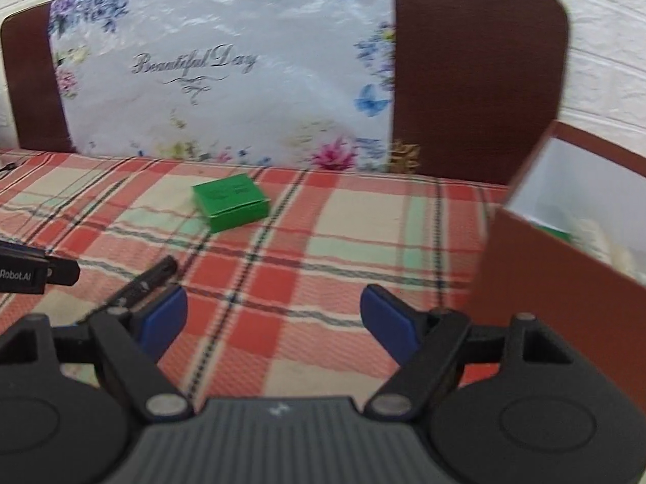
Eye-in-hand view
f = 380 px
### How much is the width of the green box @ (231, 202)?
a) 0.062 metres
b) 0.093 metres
a

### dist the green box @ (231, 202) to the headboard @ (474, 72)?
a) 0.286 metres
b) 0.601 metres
a

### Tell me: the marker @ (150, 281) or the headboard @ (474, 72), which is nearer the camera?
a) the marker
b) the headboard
a

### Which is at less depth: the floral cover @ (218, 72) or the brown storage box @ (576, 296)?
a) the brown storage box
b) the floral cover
a

